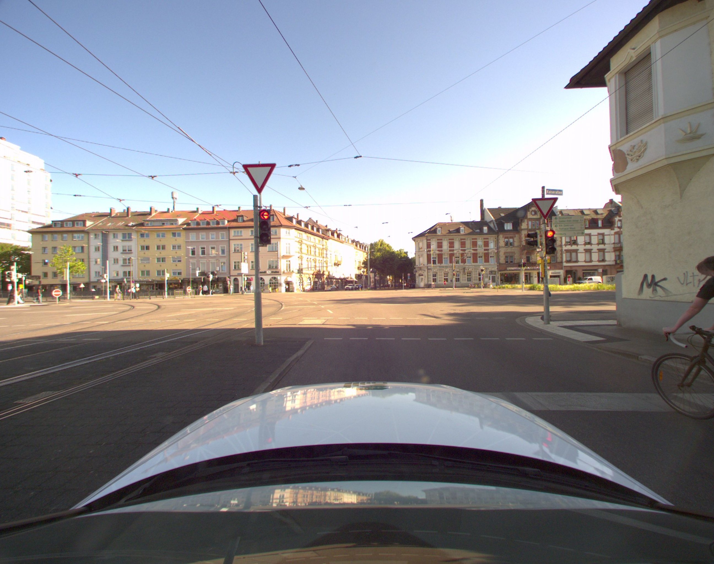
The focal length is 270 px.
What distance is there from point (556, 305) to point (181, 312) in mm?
20086

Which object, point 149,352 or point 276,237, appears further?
point 276,237

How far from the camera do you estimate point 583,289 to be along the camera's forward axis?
27.7 m

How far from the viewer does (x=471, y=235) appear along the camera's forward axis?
57.0 meters

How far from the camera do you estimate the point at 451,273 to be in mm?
57339

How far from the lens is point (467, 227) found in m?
59.7

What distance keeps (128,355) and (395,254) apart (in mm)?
66605

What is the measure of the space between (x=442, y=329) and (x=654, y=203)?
612 centimetres

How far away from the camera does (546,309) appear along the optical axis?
13.2 metres

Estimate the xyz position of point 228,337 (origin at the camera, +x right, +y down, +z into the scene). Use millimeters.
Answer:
(-3567, 1503, 7150)

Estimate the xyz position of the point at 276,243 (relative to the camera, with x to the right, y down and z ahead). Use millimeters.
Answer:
(-18630, -7959, 58351)

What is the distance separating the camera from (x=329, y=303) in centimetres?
1811

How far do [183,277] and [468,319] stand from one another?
2548 inches

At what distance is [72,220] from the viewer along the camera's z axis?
2474 inches

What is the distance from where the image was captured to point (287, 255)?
5833cm

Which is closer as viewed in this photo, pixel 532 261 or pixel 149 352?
pixel 149 352

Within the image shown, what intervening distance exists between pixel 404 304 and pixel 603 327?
964 centimetres

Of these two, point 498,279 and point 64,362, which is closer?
point 64,362

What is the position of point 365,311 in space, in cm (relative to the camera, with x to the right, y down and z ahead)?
(15, 151, 1316)

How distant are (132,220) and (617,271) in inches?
3230

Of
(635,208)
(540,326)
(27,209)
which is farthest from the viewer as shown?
(27,209)

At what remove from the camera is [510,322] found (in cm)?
960

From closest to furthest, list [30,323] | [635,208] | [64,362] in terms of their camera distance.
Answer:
[64,362] < [635,208] < [30,323]
